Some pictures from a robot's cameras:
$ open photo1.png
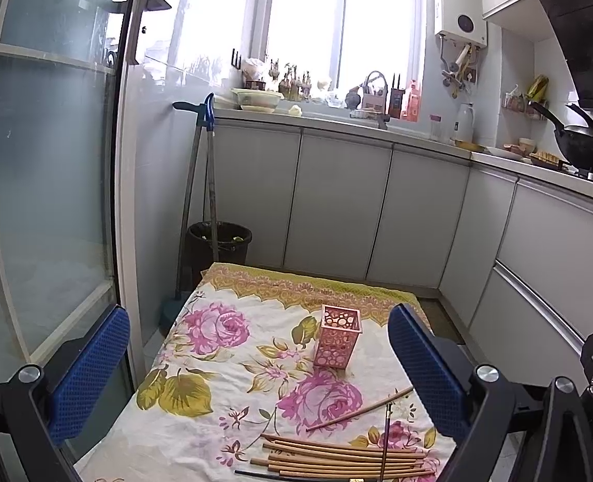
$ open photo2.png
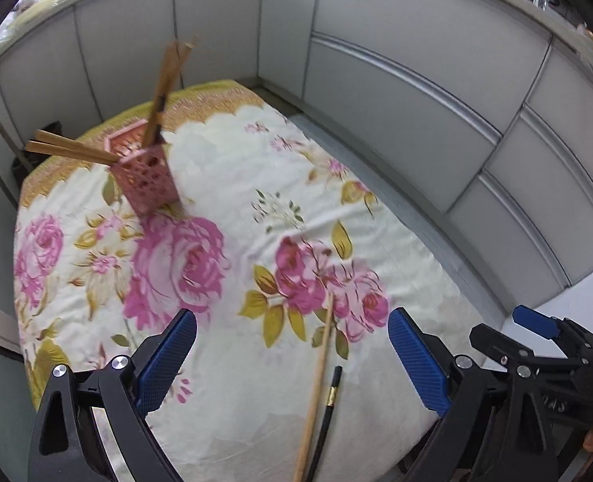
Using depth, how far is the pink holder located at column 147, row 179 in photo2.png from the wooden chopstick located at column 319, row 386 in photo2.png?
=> roughly 0.299 meters
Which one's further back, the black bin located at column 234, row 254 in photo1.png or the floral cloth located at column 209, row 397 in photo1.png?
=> the black bin
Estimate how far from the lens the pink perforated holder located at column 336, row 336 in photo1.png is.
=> The depth is 0.571 meters.
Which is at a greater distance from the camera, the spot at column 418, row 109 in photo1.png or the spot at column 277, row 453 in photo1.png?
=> My answer is the spot at column 418, row 109 in photo1.png.
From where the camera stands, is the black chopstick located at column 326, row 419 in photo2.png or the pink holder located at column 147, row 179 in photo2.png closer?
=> That's the black chopstick.
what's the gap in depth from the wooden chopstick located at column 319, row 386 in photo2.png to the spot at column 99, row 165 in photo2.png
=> My estimate is 0.122 meters.
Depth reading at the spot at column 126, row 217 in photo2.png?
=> Around 0.284 meters.
